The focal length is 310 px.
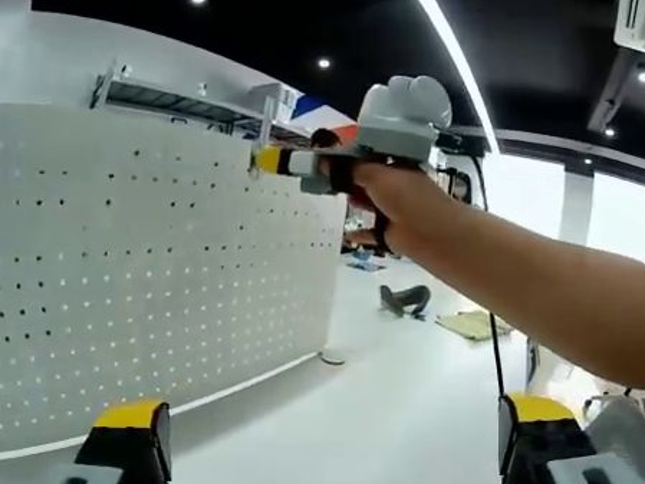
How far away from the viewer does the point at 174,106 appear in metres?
2.243

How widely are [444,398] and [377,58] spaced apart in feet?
11.822

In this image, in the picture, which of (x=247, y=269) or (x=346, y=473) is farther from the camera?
(x=247, y=269)

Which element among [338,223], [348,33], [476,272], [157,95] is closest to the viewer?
[476,272]

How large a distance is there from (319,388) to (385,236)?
0.336 metres

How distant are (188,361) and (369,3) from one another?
9.421ft

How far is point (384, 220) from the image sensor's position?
0.255m

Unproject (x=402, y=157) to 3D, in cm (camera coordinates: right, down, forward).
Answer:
(6.4, -6.9, 23.4)

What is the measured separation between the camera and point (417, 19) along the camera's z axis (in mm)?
2145

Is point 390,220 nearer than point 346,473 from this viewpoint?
Yes

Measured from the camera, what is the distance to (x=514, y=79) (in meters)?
2.662

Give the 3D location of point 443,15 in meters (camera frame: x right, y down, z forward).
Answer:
(0.830, -1.624, 1.578)

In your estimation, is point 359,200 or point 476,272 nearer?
point 476,272

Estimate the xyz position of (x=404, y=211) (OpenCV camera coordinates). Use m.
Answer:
(0.060, -0.023, 0.218)

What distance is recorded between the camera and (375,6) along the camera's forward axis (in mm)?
2069

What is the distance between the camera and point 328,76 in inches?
146.84

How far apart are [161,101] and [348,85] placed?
2.747m

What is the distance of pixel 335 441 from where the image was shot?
340 millimetres

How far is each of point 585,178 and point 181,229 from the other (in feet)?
20.429

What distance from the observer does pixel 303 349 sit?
1.820ft

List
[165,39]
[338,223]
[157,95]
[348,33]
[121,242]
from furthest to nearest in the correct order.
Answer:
[348,33] > [165,39] > [157,95] > [338,223] > [121,242]

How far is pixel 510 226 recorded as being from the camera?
0.612ft

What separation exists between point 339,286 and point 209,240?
0.848m
